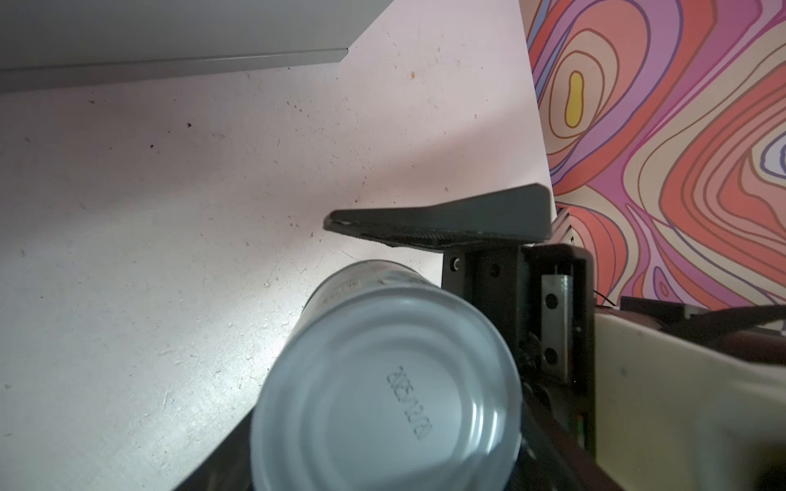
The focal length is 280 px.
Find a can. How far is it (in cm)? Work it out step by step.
Location: (389, 404)
Edges: (267, 375), (518, 375)
Size in the image = 518 − 267 = 251 px
True size ≈ 7.0 cm
Distance from the camera = focal length × true size / size in the image = 280 × 7.0 / 251 = 7.8 cm
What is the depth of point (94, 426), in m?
0.170
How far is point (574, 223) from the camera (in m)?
0.642
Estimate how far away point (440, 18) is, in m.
0.357
